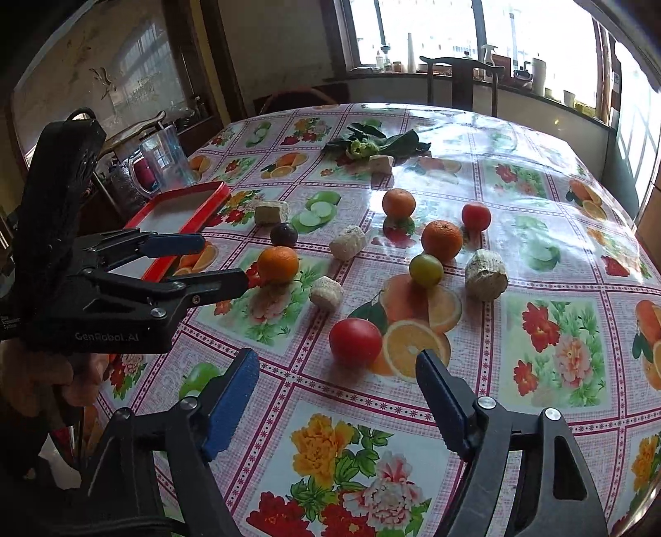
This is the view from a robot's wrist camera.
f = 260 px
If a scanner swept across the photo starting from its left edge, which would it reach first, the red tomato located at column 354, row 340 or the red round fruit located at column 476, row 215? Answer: The red tomato.
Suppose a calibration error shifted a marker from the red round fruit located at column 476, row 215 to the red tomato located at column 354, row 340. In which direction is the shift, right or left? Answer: Left.
